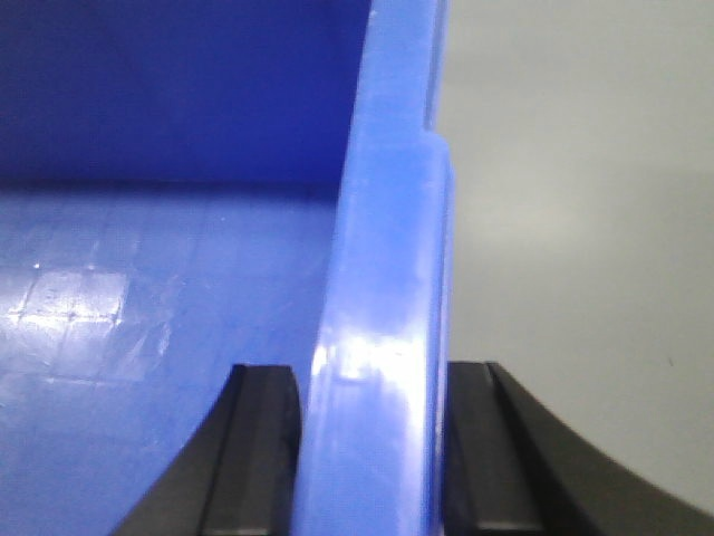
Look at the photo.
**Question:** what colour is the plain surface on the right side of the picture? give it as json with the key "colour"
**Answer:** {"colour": "grey"}

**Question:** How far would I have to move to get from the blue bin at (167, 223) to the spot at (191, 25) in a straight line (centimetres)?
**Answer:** 12.2 cm

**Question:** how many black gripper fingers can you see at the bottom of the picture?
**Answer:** two

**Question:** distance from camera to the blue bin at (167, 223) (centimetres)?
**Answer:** 32.1 cm

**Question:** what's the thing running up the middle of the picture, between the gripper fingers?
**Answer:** it's the rim of a plastic bin or tub.

